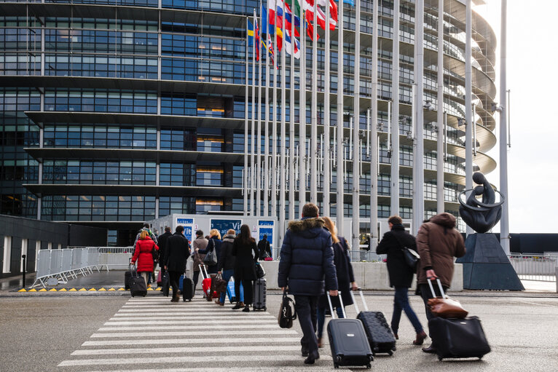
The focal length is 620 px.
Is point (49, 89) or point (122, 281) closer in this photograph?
point (122, 281)

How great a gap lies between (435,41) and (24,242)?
5397cm

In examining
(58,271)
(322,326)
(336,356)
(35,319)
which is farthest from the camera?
(58,271)

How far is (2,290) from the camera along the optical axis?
2078 cm

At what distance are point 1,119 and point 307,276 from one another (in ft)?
202

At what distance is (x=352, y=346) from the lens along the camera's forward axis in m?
7.33

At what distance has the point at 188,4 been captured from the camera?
208ft

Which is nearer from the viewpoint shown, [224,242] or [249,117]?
[224,242]

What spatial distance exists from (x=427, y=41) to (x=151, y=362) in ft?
212

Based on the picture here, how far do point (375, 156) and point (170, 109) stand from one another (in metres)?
36.3

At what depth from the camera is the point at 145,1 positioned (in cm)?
6288

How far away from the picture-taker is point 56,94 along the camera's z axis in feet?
202

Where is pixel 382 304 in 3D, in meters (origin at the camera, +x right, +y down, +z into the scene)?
(2.69, 3.07, 16.14)

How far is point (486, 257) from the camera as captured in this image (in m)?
22.1

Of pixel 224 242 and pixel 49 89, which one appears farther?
pixel 49 89

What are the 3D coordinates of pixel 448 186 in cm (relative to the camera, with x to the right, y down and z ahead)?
(2081, 0, 7669)

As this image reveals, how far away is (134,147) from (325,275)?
5612 cm

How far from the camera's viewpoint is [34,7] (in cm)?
6056

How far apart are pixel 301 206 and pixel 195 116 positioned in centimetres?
3090

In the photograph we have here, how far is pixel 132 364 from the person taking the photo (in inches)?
301

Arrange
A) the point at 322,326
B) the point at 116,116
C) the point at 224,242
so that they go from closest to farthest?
1. the point at 322,326
2. the point at 224,242
3. the point at 116,116

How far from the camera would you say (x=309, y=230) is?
312 inches

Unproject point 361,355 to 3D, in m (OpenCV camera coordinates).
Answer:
(0.96, 1.97, 7.25)
